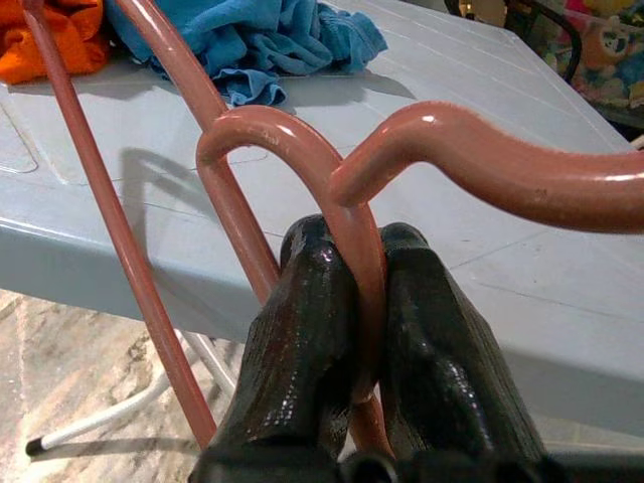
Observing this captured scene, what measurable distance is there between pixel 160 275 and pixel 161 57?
7.9 cm

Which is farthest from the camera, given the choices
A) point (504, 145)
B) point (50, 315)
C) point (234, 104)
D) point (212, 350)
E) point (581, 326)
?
point (50, 315)

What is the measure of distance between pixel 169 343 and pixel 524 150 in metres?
0.133

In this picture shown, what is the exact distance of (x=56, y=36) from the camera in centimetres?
24.1

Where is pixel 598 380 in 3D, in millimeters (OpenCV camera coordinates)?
(106, 55, 156)

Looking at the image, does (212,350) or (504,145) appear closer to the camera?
(504,145)

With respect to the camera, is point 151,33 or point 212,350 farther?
point 212,350

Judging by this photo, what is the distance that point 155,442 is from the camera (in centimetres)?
77.1

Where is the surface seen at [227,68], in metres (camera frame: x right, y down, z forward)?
(-0.064, -0.114, 0.275)

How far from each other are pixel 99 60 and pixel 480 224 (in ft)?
0.854

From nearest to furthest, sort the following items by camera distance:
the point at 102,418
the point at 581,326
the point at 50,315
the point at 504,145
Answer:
the point at 504,145, the point at 581,326, the point at 102,418, the point at 50,315

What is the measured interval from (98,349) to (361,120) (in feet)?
2.779

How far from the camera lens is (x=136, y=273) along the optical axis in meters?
0.143

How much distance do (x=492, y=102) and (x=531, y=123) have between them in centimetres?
4.3

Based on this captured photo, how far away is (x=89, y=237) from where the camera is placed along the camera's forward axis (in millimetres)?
155

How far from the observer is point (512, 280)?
186 mm

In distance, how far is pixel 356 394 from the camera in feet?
0.250

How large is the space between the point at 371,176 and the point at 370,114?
0.252 metres

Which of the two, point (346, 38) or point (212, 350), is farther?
point (212, 350)

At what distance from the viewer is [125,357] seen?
0.874 m

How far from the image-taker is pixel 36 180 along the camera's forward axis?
0.174 m

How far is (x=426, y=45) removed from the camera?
1.688 feet

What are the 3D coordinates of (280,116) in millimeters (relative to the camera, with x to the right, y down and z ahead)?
(-8, -23, 76)
